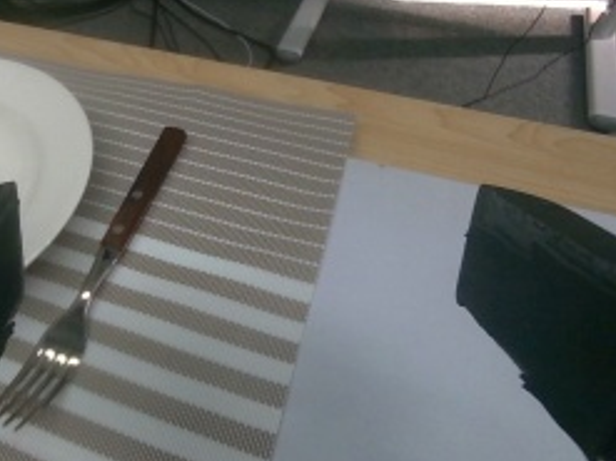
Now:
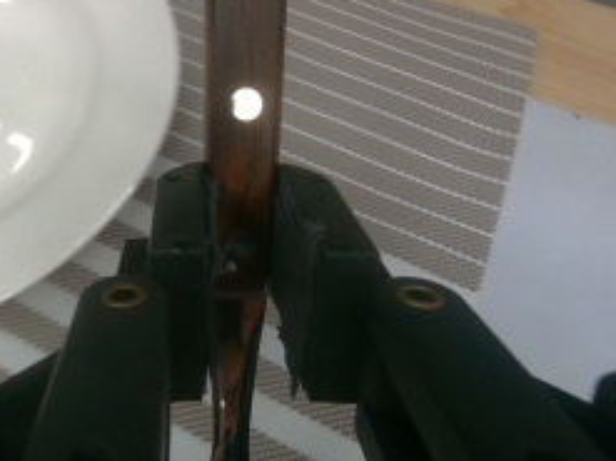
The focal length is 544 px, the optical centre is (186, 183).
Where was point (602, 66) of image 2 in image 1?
[408, 135]
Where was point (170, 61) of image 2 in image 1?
[87, 150]
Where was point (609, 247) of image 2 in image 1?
[406, 246]
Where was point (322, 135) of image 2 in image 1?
[204, 195]
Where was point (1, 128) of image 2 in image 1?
out of view
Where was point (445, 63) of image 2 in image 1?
[290, 141]
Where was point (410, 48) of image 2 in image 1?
[265, 134]
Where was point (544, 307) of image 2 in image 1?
[362, 289]
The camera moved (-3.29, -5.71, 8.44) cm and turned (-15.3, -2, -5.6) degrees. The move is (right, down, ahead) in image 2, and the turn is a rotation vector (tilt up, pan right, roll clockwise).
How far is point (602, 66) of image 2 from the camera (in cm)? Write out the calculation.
Match in image 1: (408, 135)
Lens distortion: small
With the camera's turn undone = (408, 135) rotated by (15.3, 2, 5.6) degrees = (455, 5)
Shift in x = 455 - 602 = -147 px
Pixels from centre = 455 - 186 = 269 px
Depth = (focal length * move right - pixels from centre * move ahead) / shift = (544 * (-3.29) - 269 * 8.44) / (-147) = (-1789.76 - 2270.36) / (-147) = -4060.12 / (-147) = 27.6 cm
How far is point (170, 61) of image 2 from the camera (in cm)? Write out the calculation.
Match in image 1: (87, 150)
Lens distortion: small
With the camera's turn undone = (87, 150) rotated by (15.3, 2, 5.6) degrees = (113, -10)
Shift in y = -10 - 61 = -71 px
Pixels from centre = -10 - 183 = -193 px
Depth = (focal length * move down - pixels from centre * move ahead) / shift = (544 * (-5.71) - (-193) * 8.44) / (-71) = (-3106.24 - (-1628.92)) / (-71) = -1477.32 / (-71) = 20.8 cm
